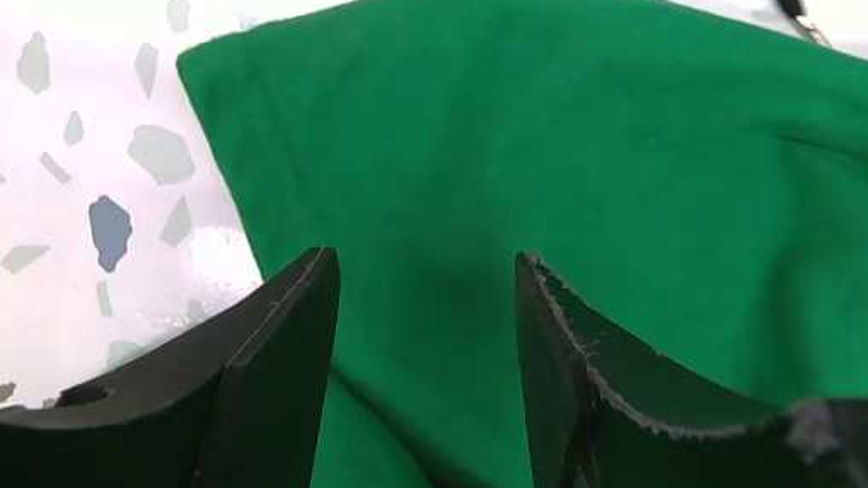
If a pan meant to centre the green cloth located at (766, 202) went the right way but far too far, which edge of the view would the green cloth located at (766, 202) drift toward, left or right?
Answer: Left
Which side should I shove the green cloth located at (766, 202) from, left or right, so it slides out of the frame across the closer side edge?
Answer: Left
